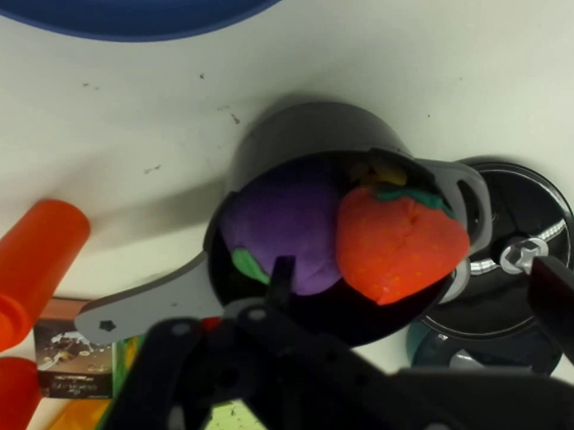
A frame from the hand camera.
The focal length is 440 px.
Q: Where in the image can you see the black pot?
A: (x=321, y=128)
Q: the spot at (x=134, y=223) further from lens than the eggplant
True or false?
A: True
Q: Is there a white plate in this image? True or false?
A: False
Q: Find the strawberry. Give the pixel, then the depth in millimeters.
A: (x=399, y=248), 168 mm
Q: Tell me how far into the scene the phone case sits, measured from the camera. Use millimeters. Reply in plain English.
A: This photo doesn't show any phone case.
